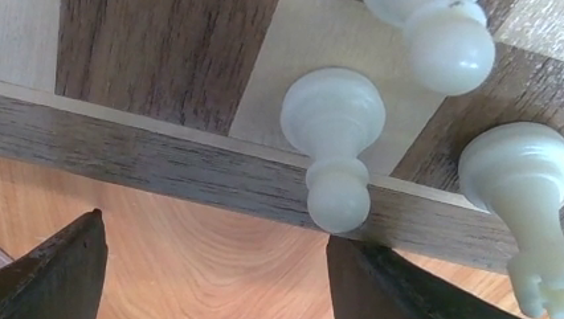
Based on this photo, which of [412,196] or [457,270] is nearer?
[412,196]

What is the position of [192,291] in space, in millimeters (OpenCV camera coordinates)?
(-29, 43, 184)

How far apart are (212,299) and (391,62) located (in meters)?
0.12

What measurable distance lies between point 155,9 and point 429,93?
46mm

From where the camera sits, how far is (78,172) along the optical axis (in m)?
0.12

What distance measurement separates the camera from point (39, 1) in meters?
0.09

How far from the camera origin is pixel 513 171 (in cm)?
9.6

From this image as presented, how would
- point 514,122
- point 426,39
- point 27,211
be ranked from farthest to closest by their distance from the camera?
point 27,211 > point 514,122 > point 426,39

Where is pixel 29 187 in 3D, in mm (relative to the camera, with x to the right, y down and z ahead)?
(-68, 7, 148)

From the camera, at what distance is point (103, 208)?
15.4cm

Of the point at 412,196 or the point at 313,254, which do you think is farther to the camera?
the point at 313,254

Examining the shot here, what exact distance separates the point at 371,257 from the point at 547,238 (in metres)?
0.03

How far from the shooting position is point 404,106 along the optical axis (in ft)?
0.33

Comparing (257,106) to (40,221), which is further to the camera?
(40,221)

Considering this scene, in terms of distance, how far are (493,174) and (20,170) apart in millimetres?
112

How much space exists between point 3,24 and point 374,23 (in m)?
0.06

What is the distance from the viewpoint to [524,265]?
8.9 cm

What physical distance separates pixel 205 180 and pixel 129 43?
0.03 metres

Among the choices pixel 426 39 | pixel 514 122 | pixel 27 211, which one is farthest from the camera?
pixel 27 211

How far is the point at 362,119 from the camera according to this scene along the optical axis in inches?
3.71

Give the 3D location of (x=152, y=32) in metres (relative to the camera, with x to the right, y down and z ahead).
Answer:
(-0.021, -0.021, 0.091)

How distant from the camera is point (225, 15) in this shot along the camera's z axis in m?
0.09

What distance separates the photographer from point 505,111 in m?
0.10
